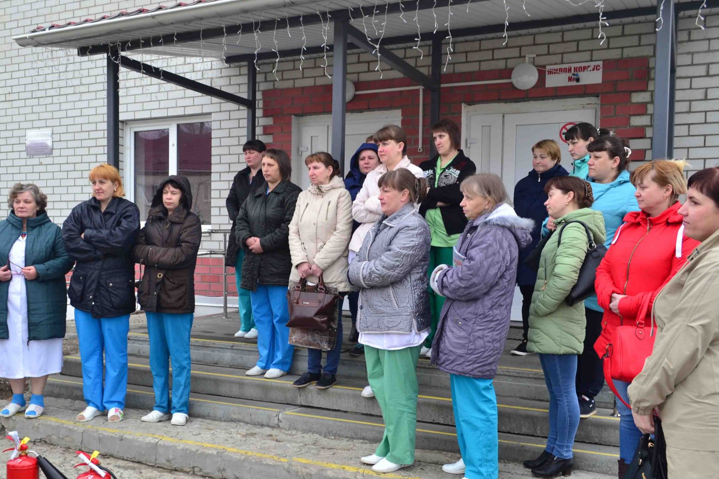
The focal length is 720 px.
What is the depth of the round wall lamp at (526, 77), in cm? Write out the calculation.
Edges: (525, 62), (525, 90)
Actual span ≈ 26.7 cm
Span in pixels = 90 − 62 = 28 px
Depth = focal length × actual span ÷ span in pixels = 720 × 26.7 ÷ 28 = 686.6 cm
